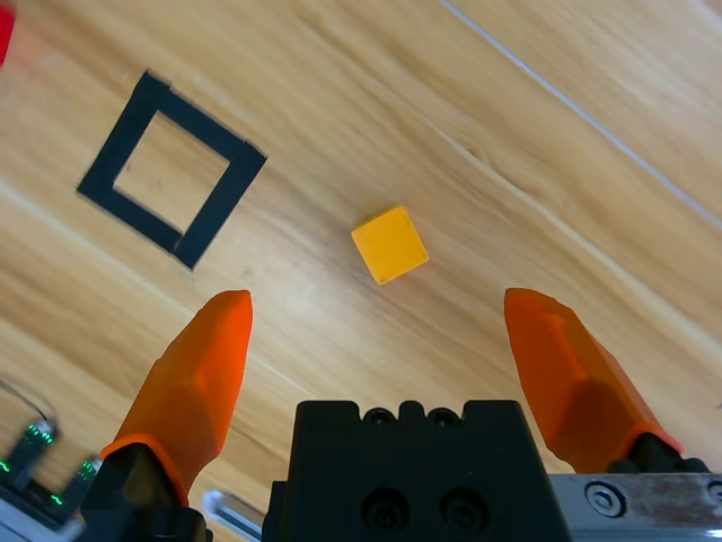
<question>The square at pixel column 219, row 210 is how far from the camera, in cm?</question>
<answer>I'd say 32.3 cm.</answer>
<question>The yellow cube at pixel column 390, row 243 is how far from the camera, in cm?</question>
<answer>I'd say 28.7 cm.</answer>
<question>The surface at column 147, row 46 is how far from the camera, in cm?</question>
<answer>I'd say 30.2 cm.</answer>
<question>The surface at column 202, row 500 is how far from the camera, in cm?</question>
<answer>I'd say 36.8 cm.</answer>
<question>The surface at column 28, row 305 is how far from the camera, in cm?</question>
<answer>I'd say 33.8 cm.</answer>
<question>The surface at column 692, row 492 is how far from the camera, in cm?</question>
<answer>I'd say 7.5 cm.</answer>
